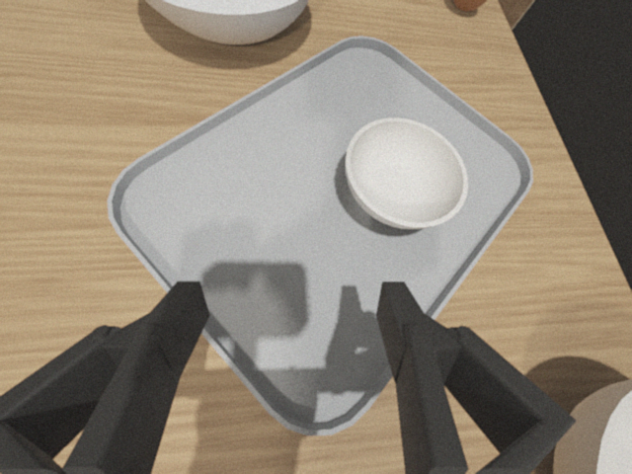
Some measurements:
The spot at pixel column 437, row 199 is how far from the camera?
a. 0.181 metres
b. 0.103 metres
a.
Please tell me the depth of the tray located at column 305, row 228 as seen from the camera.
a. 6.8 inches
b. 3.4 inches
a.
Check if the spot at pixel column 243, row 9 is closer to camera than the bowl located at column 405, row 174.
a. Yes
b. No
b.
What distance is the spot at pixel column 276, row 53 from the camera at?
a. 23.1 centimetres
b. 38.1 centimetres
a.
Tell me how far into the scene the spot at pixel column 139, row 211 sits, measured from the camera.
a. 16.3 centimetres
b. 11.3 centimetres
a.
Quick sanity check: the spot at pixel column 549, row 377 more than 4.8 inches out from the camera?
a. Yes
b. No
a.
